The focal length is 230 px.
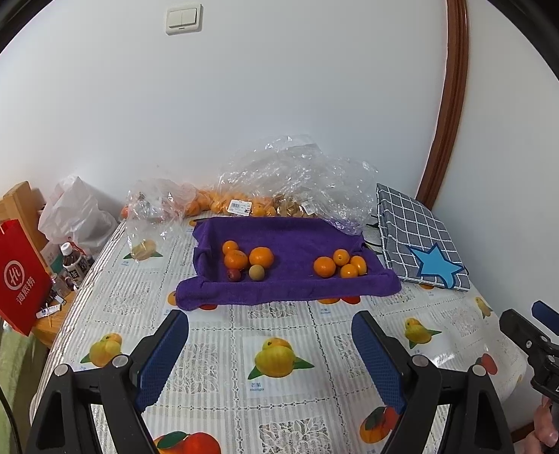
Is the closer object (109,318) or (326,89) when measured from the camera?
(109,318)

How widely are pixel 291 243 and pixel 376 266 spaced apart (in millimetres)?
185

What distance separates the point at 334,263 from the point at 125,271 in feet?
1.299

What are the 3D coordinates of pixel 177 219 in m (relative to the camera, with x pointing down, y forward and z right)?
(-0.021, 0.501, -0.234)

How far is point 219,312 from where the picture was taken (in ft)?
1.061

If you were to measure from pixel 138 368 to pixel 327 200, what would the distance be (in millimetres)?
547

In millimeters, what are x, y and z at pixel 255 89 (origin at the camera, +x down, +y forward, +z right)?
(-355, 519, -58)

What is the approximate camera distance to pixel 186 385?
0.216m

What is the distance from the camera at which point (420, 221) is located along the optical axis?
0.565 metres

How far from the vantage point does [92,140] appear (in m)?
0.490

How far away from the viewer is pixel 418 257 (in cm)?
47.5

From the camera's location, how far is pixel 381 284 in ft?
1.245

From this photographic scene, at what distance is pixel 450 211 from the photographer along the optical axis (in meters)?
0.632

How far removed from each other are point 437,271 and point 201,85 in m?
0.716

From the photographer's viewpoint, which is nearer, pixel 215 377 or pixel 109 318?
pixel 215 377

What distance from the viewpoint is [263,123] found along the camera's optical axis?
575 mm

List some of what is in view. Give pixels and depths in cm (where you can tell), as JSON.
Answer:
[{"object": "red paper bag", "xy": [9, 279]}, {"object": "pale brownish round fruit", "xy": [257, 271], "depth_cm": 38.0}, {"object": "grey checked pouch", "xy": [418, 237], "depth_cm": 52.9}, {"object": "table", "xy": [274, 366], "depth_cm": 25.7}, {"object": "small dark red fruit", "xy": [233, 275], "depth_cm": 37.2}, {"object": "purple towel", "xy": [285, 290], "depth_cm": 34.9}]
